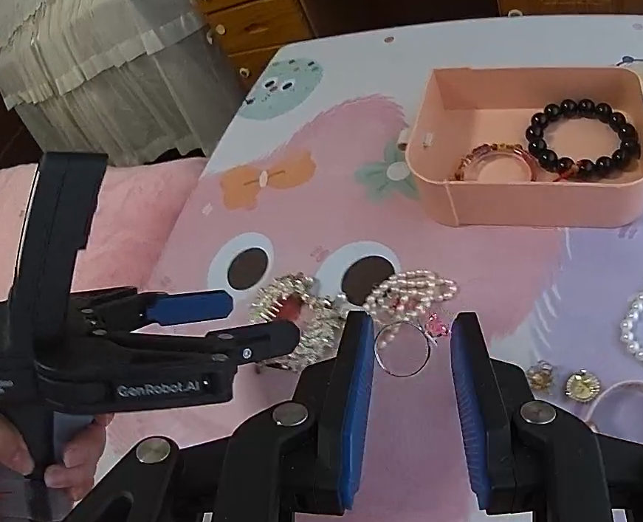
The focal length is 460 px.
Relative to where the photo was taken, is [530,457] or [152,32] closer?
[530,457]

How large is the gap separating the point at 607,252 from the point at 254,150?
14.25 inches

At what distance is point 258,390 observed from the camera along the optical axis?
0.321m

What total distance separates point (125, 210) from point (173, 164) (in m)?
0.122

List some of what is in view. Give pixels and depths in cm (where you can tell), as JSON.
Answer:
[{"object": "thin silver ring", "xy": [401, 351]}, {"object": "reddish bangle", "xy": [494, 166]}, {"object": "pink tray", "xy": [538, 207], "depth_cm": 27.4}, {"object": "black bead bracelet", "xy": [582, 140]}]

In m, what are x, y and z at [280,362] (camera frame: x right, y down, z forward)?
(-0.031, 0.073, 0.324)

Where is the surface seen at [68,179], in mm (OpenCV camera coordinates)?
(-103, -29, 159)

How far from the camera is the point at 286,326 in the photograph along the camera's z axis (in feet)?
0.813

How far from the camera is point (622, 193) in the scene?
23.4cm

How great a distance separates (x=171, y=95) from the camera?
1.389 m

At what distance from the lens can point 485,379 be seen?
0.280 ft

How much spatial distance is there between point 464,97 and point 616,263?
0.200 m

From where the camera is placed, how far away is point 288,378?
316 mm

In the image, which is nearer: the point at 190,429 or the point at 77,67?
the point at 190,429

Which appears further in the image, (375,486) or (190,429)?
(190,429)

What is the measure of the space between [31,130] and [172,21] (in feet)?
4.730

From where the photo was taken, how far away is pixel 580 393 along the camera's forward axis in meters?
0.221

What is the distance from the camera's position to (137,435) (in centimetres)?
34.5
